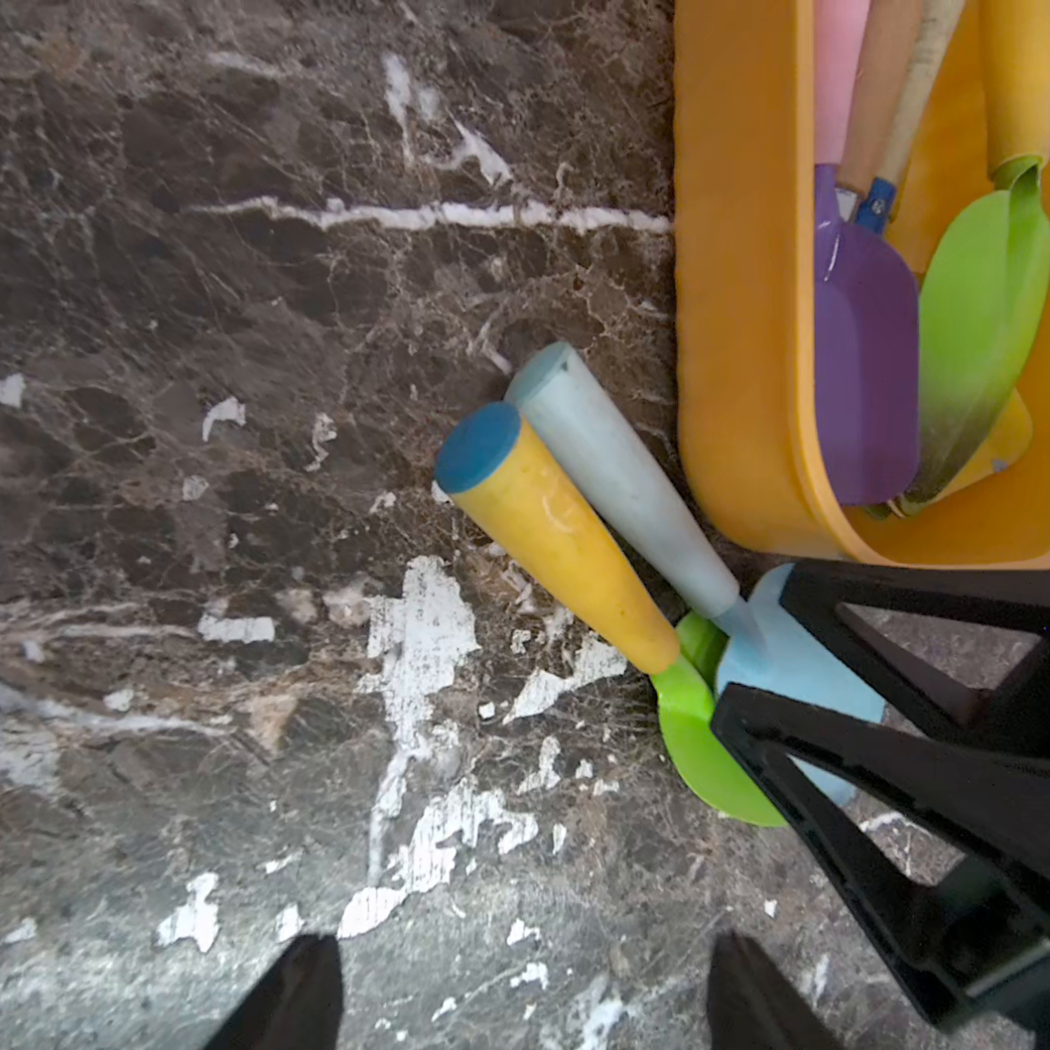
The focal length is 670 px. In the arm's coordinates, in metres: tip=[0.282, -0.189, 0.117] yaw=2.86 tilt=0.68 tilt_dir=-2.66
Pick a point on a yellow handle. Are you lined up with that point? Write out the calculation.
Yellow handle: at (528, 506)
Going straight down, the gripper lands at: (331, 781)
Gap right in the image ≈ 0.034 m
Gap up in the image ≈ 0.068 m
Image right, in the arm's axes = (cos(yaw), sin(yaw)) = (cos(2.86), sin(2.86)) = (-0.961, 0.278)
Image up, in the arm's axes = (-sin(yaw), cos(yaw)) = (-0.278, -0.961)
Move = gap right × image right + gap up × image up = 0.034 × (-0.961, 0.278) + 0.068 × (-0.278, -0.961) = (-0.052, -0.056) m
Target = tip + move = (0.282, -0.189) + (-0.052, -0.056) = (0.230, -0.245) m
Distance to move = √((-0.052)² + (-0.056)²) = 0.076 m
Lined up (within 0.02 m)? 0.076 ≥ 0.02, so no
